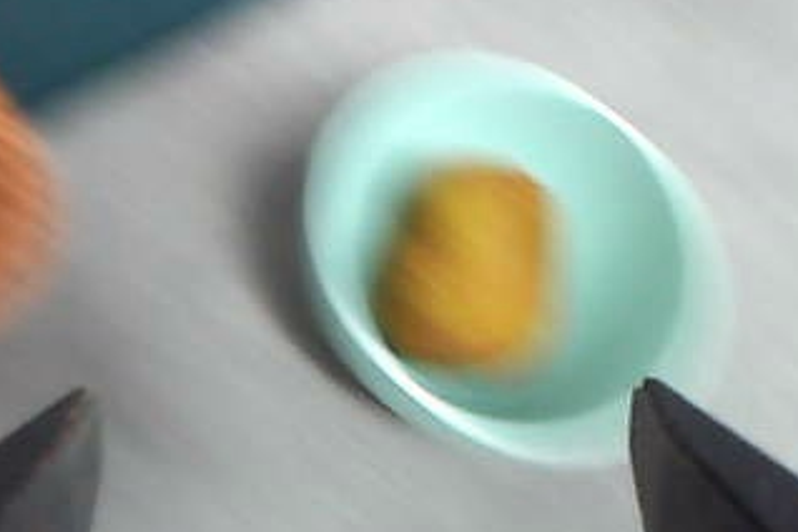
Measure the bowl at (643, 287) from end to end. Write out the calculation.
Physical span ≈ 15.5 cm
Endpoints: (318, 138), (700, 392)
Span in pixels = sqrt((700 - 318)^2 + (392 - 138)^2) = 459 px
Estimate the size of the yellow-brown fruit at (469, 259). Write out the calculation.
Physical span ≈ 6.2 cm
Endpoints: (455, 365), (483, 164)
Span in pixels = sqrt((483 - 455)^2 + (365 - 164)^2) = 203 px
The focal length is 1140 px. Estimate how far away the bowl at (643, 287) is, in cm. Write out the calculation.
Depth = focal length * physical span / span in pixels = 1140 * 15.5 / 459 = 38.5 cm
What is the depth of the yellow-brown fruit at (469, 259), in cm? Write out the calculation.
Depth = focal length * physical span / span in pixels = 1140 * 6.2 / 203 = 34.8 cm
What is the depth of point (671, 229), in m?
0.353
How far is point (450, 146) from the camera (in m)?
0.372
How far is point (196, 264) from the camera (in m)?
0.350
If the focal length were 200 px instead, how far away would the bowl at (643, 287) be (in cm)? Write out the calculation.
Depth = focal length * physical span / span in pixels = 200 * 15.5 / 459 = 6.8 cm
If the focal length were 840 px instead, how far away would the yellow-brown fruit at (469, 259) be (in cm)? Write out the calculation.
Depth = focal length * physical span / span in pixels = 840 * 6.2 / 203 = 25.7 cm
